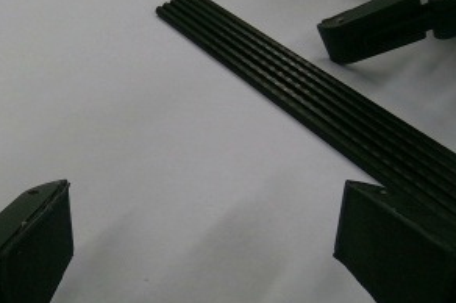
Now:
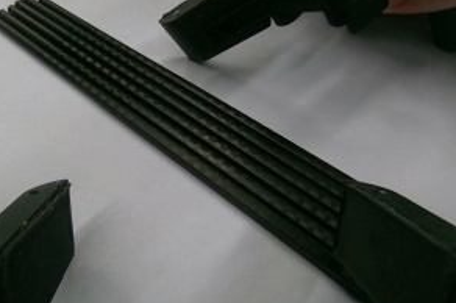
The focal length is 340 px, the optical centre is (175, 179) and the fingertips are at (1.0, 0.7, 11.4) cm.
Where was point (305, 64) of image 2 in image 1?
[433, 72]
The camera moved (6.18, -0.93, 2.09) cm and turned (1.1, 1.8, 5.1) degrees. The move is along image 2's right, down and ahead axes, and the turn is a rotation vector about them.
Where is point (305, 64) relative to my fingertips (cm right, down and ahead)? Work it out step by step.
Same point in image 1: (433, 72)
Lens distortion: small
Corrected for the turn = (433, 72) rotated by (-1.1, -1.8, -5.1) degrees = (405, 60)
Parallax in x = 405 - 305 = 100 px
Pixels from centre = 405 - 175 = 230 px
Depth = (focal length * move right - pixels from centre * move ahead) / parallax = (340 * 6.18 - 230 * 2.09) / 100 = (2101.2 - 480.7) / 100 = 1620.5 / 100 = 16.2 cm
Right of the camera = (x - centre x) * depth / focal length = (305 - 175) * 16.2 / 340 = 6.2 cm
Down from the camera = (y - centre y) * depth / focal length = (64 - 179) * 16.2 / 340 = -5.5 cm
From the fingertips = (right, down, depth) - fingertips = (6.2, -5.5, 16.2) - (1.0, 0.7, 11.4) = (5.2, -6.2, 4.8) cm
Is that point where the fingertips would close? no
